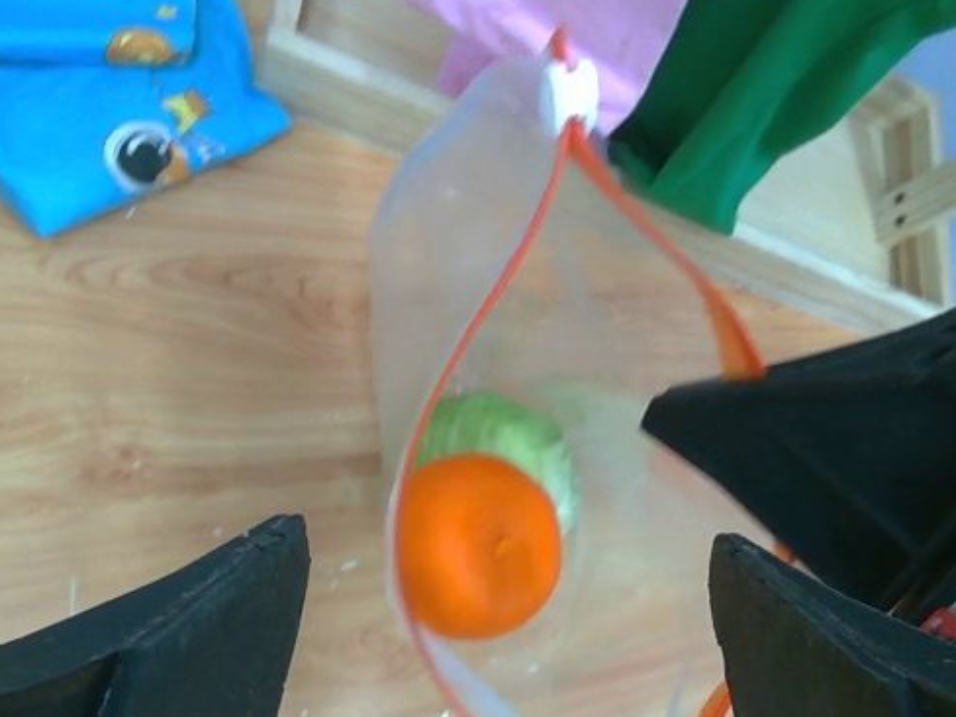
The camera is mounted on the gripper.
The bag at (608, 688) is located 352 mm from the end effector's fingertips.
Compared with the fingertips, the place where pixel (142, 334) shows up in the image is higher.
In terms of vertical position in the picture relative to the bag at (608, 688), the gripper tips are further up.
